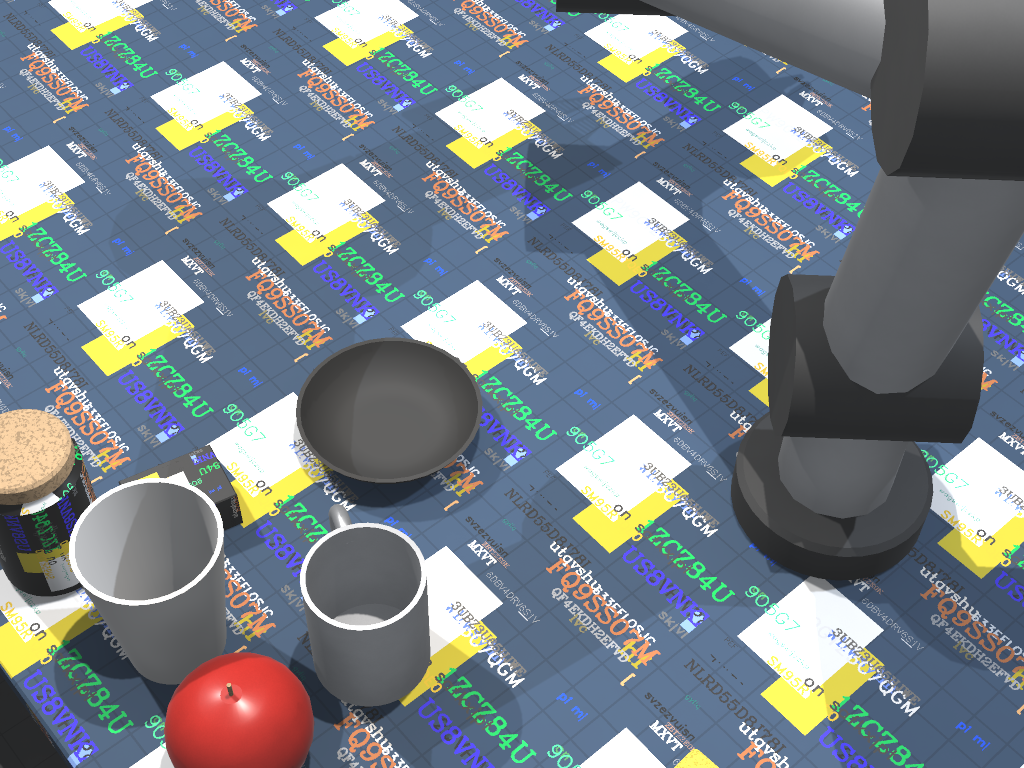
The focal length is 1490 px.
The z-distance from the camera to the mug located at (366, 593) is 92 cm.
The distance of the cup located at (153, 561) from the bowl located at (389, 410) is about 20 cm.
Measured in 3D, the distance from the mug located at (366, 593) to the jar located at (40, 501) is 20 cm.
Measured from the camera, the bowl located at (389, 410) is 103 cm away.
